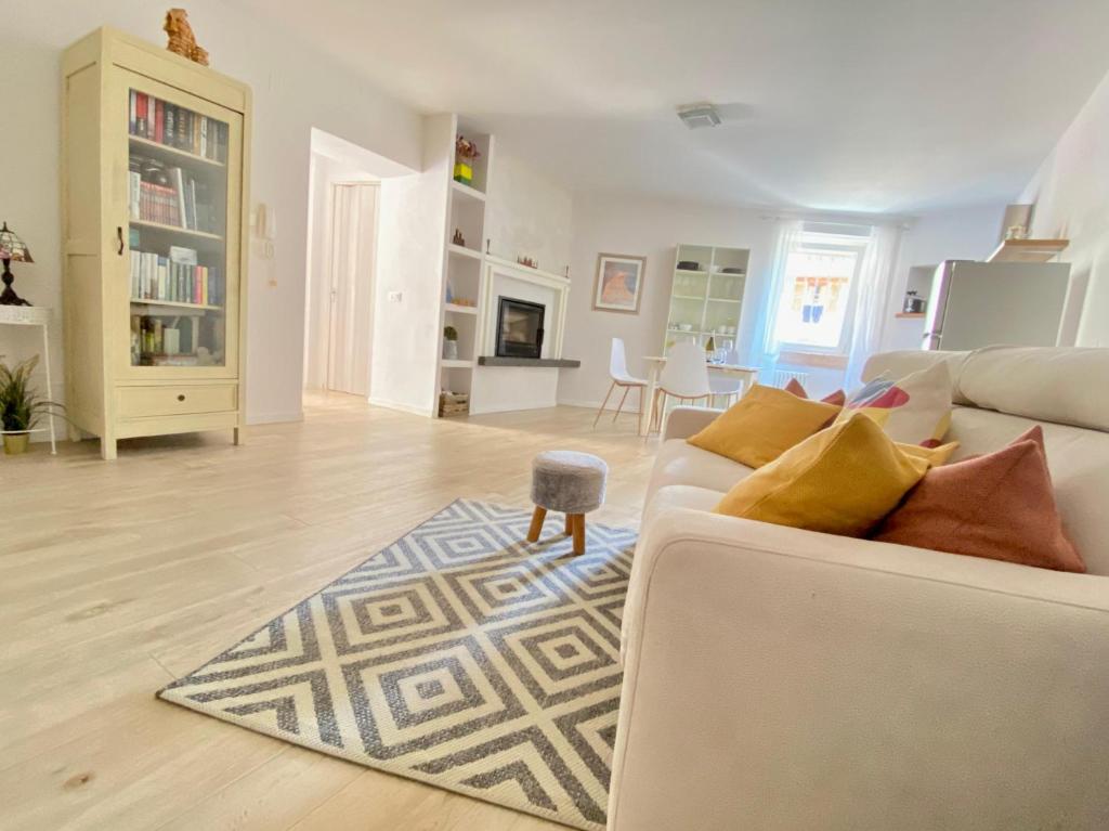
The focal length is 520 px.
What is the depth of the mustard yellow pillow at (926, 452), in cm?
106.9
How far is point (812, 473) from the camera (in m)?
0.74
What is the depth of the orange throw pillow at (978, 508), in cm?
69.8
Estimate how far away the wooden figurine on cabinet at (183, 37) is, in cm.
255.9
